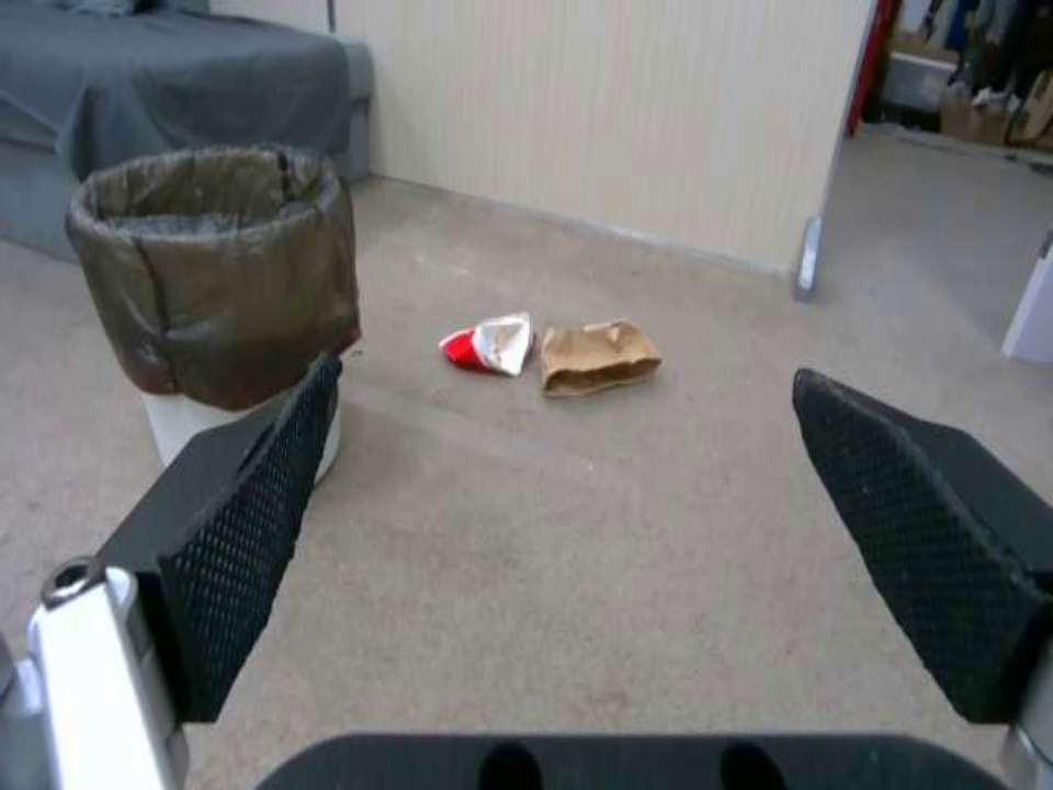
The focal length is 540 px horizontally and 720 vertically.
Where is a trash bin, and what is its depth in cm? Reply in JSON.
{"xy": [219, 285], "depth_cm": 48.3}
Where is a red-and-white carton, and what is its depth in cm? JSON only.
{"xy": [488, 343], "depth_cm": 87.7}
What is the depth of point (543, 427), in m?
0.794
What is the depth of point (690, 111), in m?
1.316
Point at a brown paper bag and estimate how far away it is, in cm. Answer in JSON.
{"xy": [598, 354], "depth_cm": 88.1}
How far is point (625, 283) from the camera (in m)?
1.220
